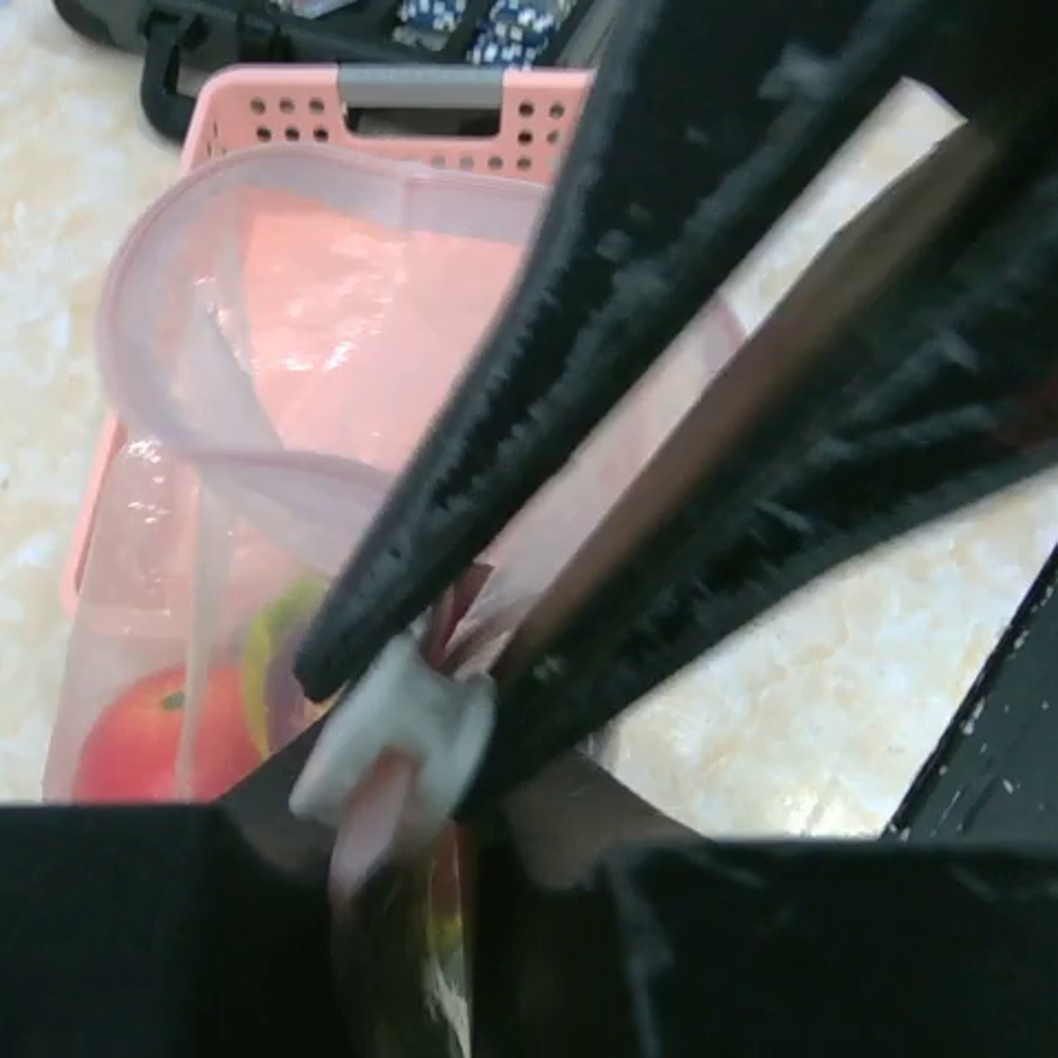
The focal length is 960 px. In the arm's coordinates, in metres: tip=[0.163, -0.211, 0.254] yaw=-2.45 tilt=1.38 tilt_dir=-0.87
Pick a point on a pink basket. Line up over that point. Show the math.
Pink basket: pixel (265, 104)
Spot straight below the gripper: (472, 895)
Error right in the picture: about -0.093 m
Error up in the picture: about 0.360 m
Picture right, in the arm's axes = (cos(yaw), sin(yaw)) = (cos(-2.45), sin(-2.45)) = (-0.770, -0.638)
Picture up, in the arm's axes = (-sin(yaw), cos(yaw)) = (0.638, -0.770)
Move = error right * picture right + error up * picture up = -0.093 * (-0.770, -0.638) + 0.360 * (0.638, -0.770) = (0.301, -0.218) m
Target = tip + move = (0.163, -0.211) + (0.301, -0.218) = (0.464, -0.429) m
Length of the move = sqrt(0.301^2 + (-0.218)^2) = 0.372 m
Lined up already (within 0.02 m)? 0.372 >= 0.02, so no
